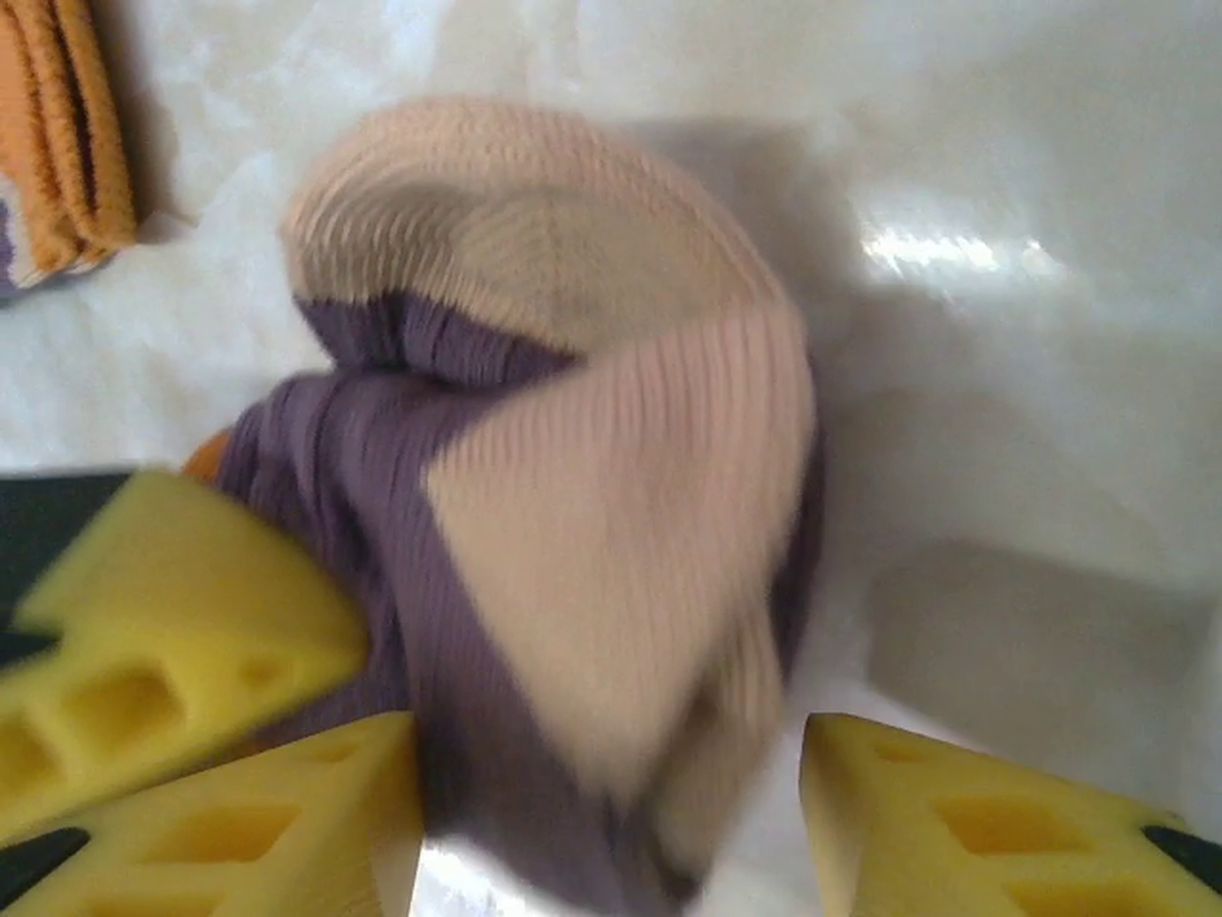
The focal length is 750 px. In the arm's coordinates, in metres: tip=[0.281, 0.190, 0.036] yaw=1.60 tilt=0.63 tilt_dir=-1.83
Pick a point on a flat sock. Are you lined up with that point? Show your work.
Flat sock: at (77, 134)
Spot straight below the gripper: (616, 750)
Error right in the picture: about -0.141 m
Error up in the picture: about 0.083 m
Picture right, in the arm's axes = (cos(yaw), sin(yaw)) = (cos(1.60), sin(1.60)) = (-0.029, 1.000)
Picture up, in the arm's axes = (-sin(yaw), cos(yaw)) = (-1.000, -0.029)
Move = error right * picture right + error up * picture up = -0.141 * (-0.029, 1.000) + 0.083 * (-1.000, -0.029) = (-0.079, -0.143) m
Target = tip + move = (0.281, 0.190) + (-0.079, -0.143) = (0.202, 0.047) m
Distance to move = sqrt((-0.079)^2 + (-0.143)^2) = 0.163 m
Lined up (within 0.02 m)? 0.163 >= 0.02, so no
